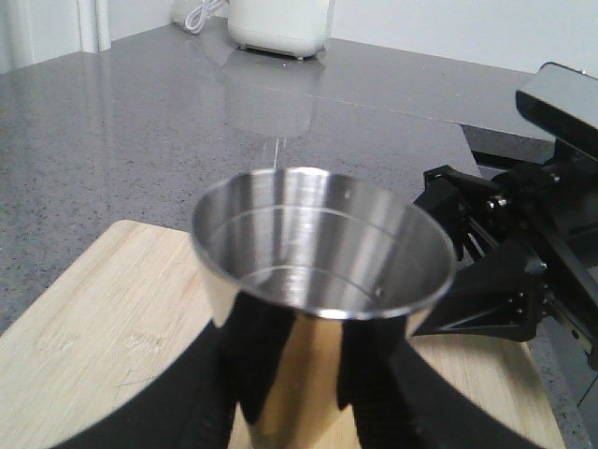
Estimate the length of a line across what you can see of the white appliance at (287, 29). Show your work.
True span ≈ 20.3 cm
Endpoints: (229, 29), (330, 29)
Span in the image = 330 - 229 = 101 px
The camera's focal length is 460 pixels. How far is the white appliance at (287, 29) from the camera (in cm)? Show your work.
Depth = focal length * true span / span in the image = 460 * 20.3 / 101 = 92.5 cm
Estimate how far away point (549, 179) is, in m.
0.251
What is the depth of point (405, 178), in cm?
51.1
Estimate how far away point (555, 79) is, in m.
0.222
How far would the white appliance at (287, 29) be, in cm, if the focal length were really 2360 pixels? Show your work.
Depth = focal length * true span / span in the image = 2360 * 20.3 / 101 = 474.3 cm
